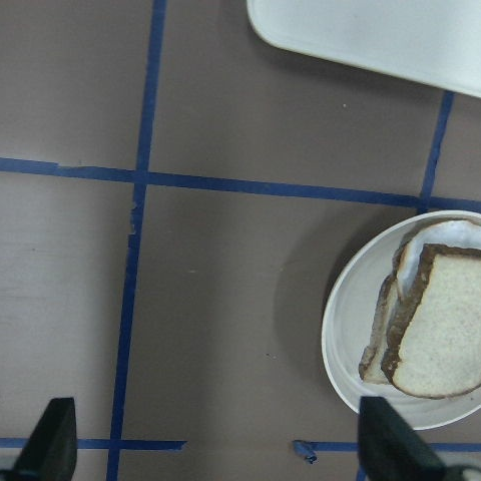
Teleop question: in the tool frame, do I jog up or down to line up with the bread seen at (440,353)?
down
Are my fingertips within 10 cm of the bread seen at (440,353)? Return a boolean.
false
